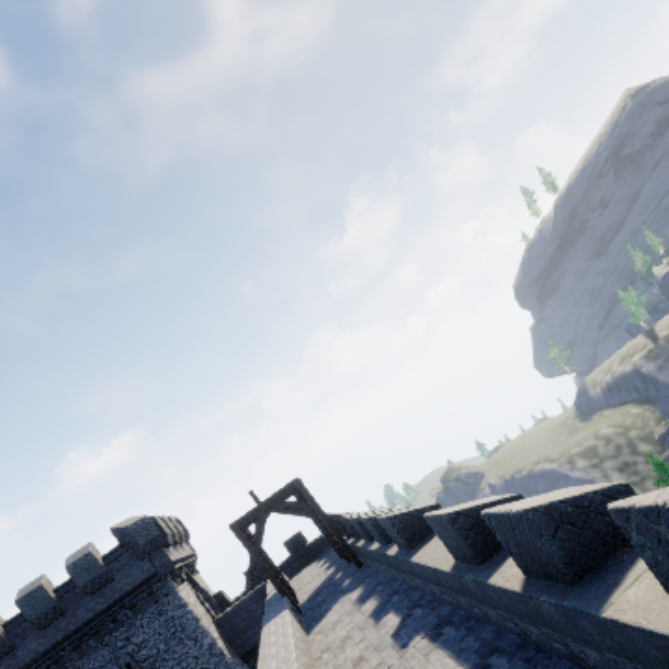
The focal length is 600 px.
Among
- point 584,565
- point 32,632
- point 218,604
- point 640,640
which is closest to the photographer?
point 640,640

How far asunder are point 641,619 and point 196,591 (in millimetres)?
36904

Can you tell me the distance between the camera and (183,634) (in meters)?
30.1

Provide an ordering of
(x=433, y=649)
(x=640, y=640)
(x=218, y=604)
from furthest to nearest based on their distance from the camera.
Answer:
(x=218, y=604), (x=433, y=649), (x=640, y=640)

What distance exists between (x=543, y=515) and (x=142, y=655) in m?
30.3

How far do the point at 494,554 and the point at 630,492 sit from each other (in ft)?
10.3

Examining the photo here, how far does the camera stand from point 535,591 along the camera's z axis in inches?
241

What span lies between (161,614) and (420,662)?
24.9 metres

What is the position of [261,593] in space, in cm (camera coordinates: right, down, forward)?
(-408, 1501, 3317)

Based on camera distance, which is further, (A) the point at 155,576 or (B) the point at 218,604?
(B) the point at 218,604

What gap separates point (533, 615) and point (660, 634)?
2809 mm

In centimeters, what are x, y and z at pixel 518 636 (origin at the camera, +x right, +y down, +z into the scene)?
(262, 436, 765)

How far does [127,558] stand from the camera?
30683 millimetres

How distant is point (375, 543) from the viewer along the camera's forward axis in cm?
1793

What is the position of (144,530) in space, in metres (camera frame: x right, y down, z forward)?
(-9.45, 10.27, 31.07)

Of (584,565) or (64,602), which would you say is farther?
(64,602)

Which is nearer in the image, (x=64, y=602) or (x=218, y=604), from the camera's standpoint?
(x=64, y=602)

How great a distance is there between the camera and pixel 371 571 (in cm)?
2020

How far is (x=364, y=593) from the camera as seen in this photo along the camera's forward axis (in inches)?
695

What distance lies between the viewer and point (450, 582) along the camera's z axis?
967 centimetres

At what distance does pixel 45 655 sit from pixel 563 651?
100 ft

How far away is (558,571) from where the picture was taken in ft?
18.8

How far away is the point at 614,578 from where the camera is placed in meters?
5.12
